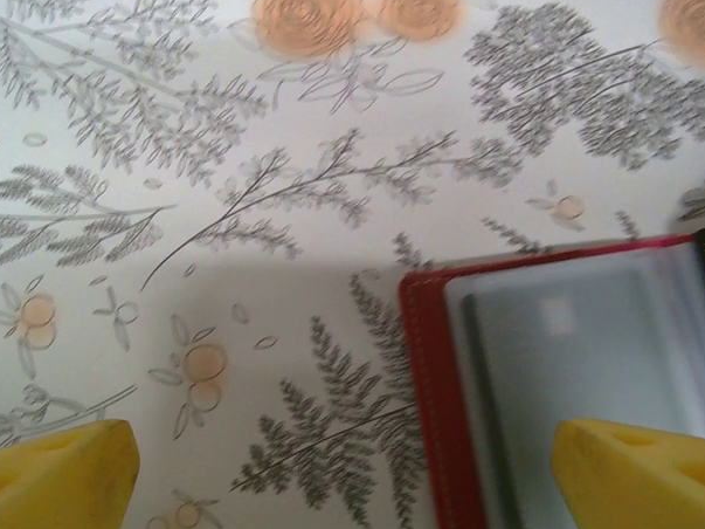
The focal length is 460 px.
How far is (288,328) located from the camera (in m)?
0.141

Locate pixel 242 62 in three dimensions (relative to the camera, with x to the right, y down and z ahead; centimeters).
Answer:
(-4.0, -7.3, 16.4)

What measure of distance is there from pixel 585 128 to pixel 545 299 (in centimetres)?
6.2

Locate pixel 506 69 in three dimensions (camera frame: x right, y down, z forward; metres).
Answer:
(0.054, -0.068, 0.160)

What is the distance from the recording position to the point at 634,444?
78mm

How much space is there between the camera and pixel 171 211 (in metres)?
0.152

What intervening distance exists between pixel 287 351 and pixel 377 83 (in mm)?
97

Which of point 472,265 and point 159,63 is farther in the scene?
point 159,63

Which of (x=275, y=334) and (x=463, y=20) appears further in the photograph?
(x=463, y=20)

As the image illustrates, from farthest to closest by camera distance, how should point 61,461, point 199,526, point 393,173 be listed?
point 393,173 → point 199,526 → point 61,461

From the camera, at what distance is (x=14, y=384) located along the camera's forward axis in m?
0.140

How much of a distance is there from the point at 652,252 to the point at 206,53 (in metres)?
0.167

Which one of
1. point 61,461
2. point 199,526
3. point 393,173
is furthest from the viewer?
point 393,173

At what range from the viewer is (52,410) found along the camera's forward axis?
137 millimetres

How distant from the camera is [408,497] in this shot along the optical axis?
0.128 metres

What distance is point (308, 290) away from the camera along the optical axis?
14.4 centimetres

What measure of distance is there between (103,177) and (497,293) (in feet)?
0.448

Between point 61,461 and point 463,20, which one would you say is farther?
point 463,20

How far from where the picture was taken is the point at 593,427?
87 mm

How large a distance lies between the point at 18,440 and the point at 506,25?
0.212m

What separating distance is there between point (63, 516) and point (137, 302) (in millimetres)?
87

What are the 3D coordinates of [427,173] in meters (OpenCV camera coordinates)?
(0.025, -0.030, 0.152)

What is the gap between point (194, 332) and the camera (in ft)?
0.465
